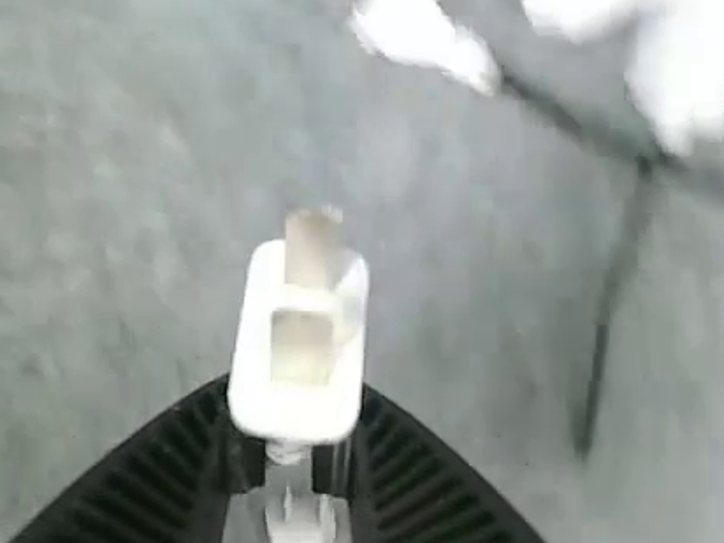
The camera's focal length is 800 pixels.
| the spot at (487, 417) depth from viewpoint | 12.0 in |
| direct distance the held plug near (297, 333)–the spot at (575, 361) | 8.3 in |
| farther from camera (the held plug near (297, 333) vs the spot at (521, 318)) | the spot at (521, 318) |
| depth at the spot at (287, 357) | 4.5 in |
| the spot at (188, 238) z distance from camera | 9.9 in |
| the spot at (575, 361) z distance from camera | 11.9 in |
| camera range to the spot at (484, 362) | 11.5 in |
